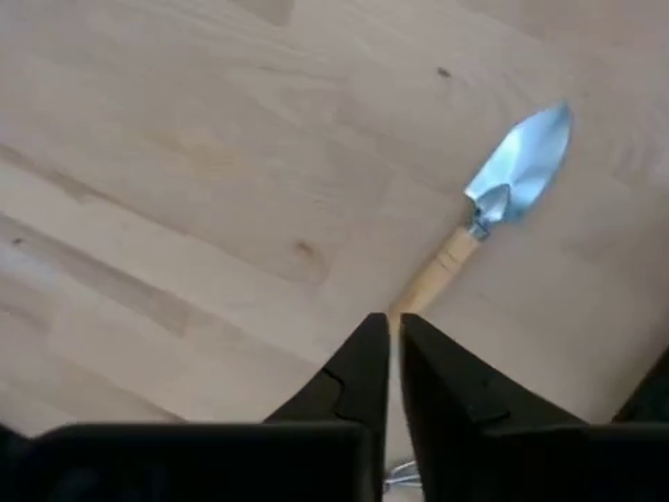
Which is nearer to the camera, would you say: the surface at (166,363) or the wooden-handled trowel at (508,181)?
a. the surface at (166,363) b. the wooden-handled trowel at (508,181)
b. the wooden-handled trowel at (508,181)
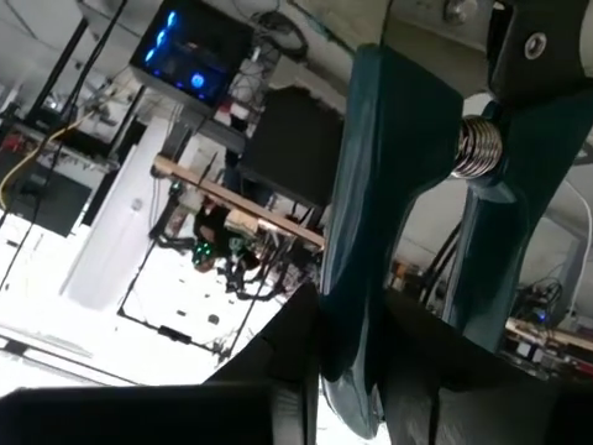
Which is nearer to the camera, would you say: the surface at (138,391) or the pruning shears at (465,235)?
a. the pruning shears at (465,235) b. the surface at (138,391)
b. the surface at (138,391)
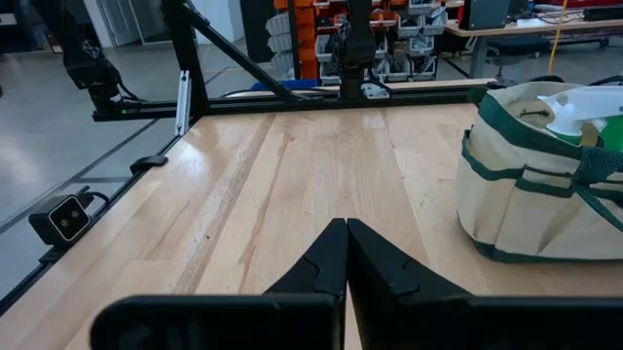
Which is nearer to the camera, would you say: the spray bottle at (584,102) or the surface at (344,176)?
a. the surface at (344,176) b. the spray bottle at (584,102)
b. the spray bottle at (584,102)
